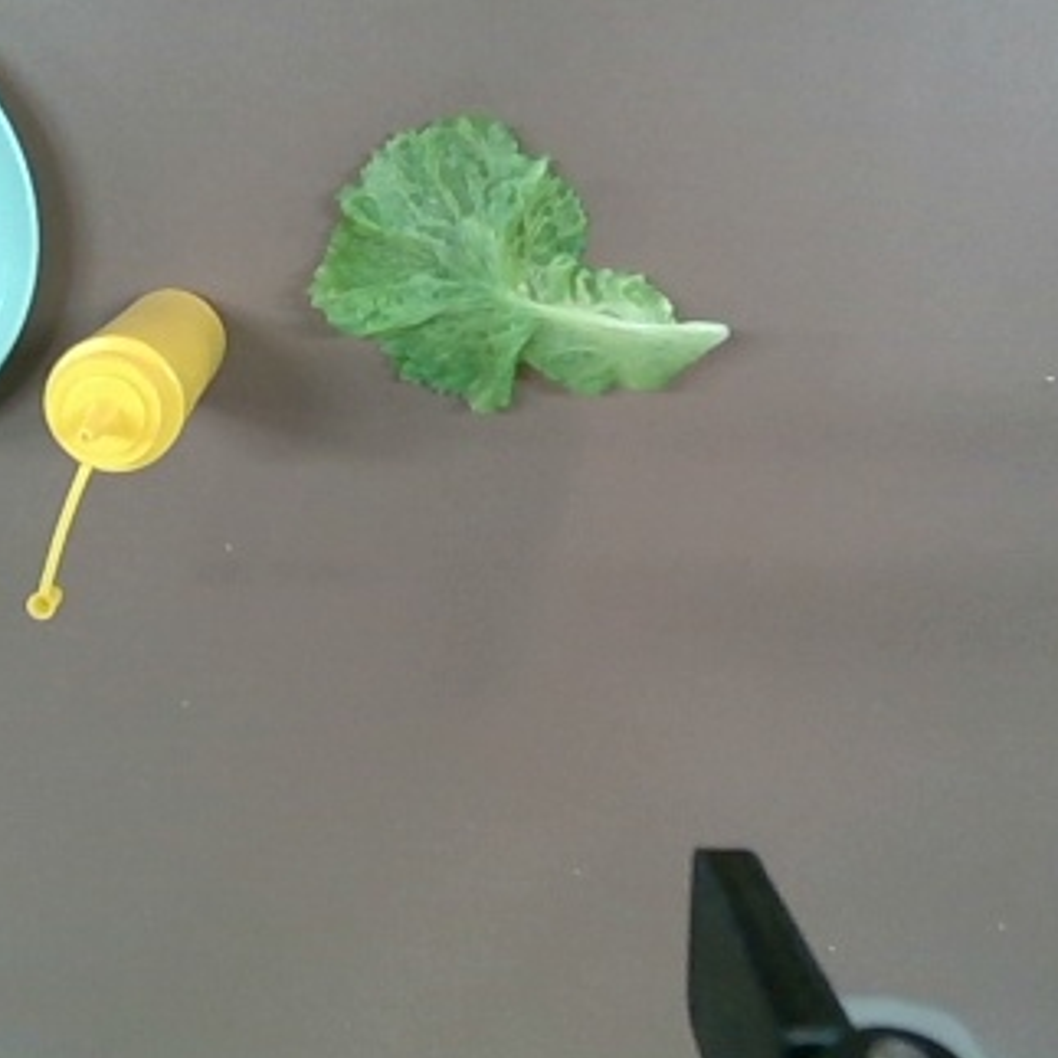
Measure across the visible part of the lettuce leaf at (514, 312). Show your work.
Actual size: about 13.9 cm
Endpoints: (364, 171), (598, 391)
Size in the image = sqrt((598 - 364)^2 + (391 - 171)^2) = 321 px
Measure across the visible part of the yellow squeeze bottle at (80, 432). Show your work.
Actual size: about 3.7 cm
Endpoints: (42, 405), (134, 469)
Size in the image = sqrt((134 - 42)^2 + (469 - 405)^2) = 112 px
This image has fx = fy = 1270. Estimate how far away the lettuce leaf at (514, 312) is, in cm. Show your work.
Depth = focal length * actual size / size in the image = 1270 * 13.9 / 321 = 55.0 cm
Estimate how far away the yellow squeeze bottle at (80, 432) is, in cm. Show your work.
Depth = focal length * actual size / size in the image = 1270 * 3.7 / 112 = 42.0 cm
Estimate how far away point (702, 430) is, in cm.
57.7
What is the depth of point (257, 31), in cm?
54.0
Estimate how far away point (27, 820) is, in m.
0.630
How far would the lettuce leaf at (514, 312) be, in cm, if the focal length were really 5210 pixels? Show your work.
Depth = focal length * actual size / size in the image = 5210 * 13.9 / 321 = 225.6 cm
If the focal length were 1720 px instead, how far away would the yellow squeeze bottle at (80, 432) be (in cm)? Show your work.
Depth = focal length * actual size / size in the image = 1720 * 3.7 / 112 = 56.8 cm
